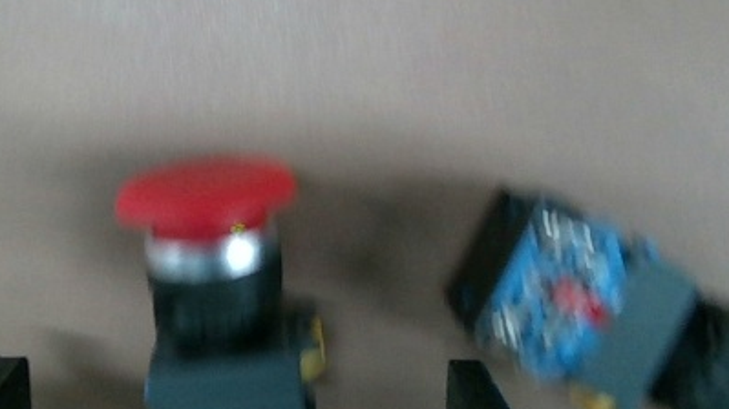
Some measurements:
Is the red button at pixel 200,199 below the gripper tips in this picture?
no
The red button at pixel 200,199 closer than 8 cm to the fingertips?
yes
